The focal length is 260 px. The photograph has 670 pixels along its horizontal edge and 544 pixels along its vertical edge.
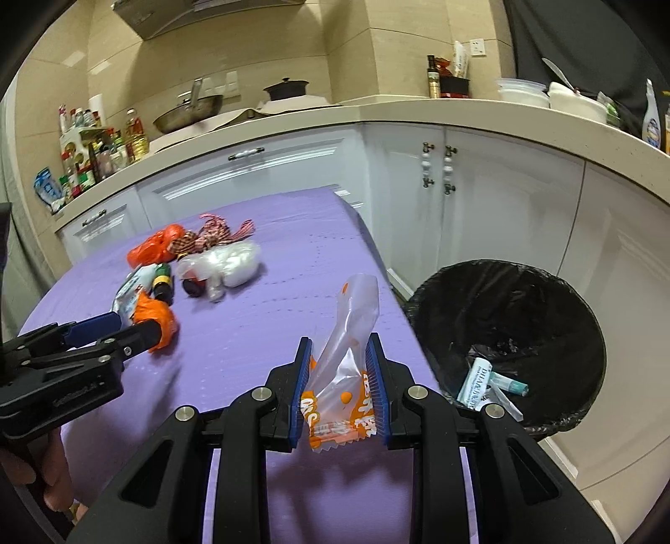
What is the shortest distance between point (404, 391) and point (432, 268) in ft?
2.359

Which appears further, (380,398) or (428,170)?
(428,170)

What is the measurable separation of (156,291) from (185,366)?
110mm

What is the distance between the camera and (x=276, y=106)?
0.755 meters

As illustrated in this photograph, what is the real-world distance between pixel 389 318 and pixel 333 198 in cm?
28.9

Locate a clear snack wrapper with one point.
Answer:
[349,342]

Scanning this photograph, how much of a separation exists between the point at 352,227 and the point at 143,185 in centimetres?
75.6

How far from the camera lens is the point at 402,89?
2.653ft

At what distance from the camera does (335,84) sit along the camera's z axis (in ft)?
3.500

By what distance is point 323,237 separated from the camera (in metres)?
0.297

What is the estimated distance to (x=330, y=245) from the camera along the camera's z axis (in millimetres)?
281

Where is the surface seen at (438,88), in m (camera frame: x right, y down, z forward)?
(0.396, -0.770, 0.749)

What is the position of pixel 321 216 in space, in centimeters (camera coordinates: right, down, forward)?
(-2.4, -9.2, 35.3)

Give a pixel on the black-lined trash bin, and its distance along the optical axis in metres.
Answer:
(510, 334), 0.365 metres

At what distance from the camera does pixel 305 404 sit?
87mm

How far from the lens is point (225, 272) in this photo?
21.2 cm

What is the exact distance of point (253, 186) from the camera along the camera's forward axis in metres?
0.778

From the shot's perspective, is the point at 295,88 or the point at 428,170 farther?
the point at 295,88

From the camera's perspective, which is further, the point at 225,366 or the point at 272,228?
the point at 272,228
